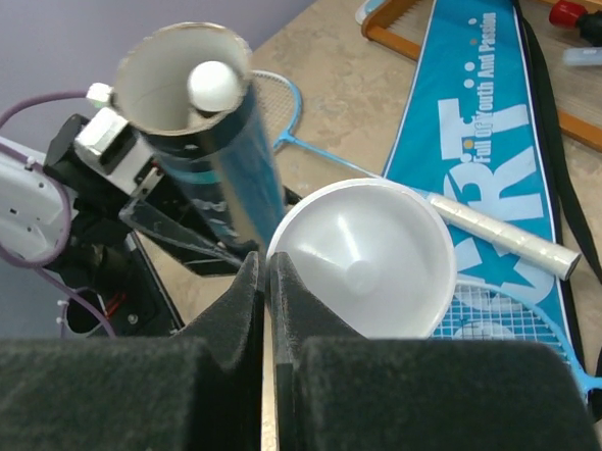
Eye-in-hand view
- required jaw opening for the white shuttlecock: 3 centimeters
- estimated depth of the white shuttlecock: 22 centimeters
